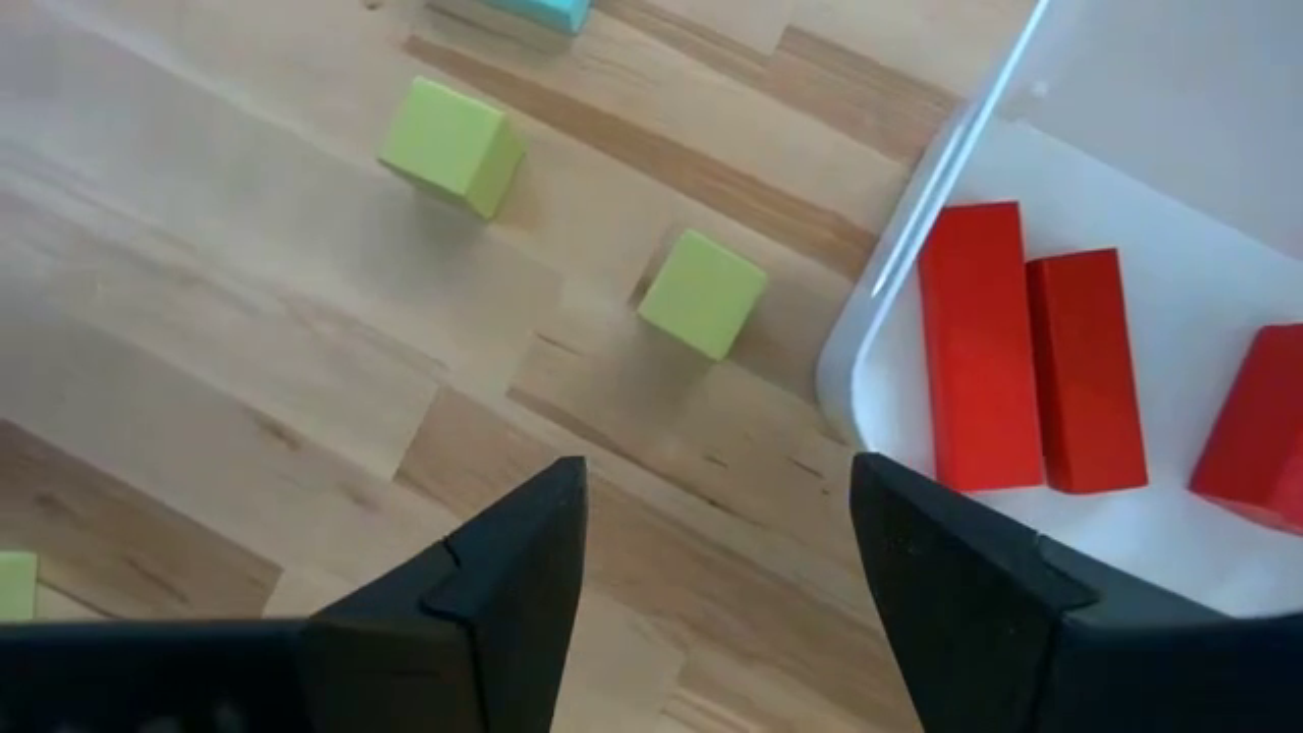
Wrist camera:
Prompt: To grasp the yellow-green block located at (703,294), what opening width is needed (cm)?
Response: 3 cm.

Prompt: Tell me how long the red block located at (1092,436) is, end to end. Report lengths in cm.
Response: 8 cm.

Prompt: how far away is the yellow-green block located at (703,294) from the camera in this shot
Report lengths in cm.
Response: 21 cm.

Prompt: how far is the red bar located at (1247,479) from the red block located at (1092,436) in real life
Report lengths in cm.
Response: 5 cm.

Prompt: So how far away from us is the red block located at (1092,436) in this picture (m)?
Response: 0.21 m.

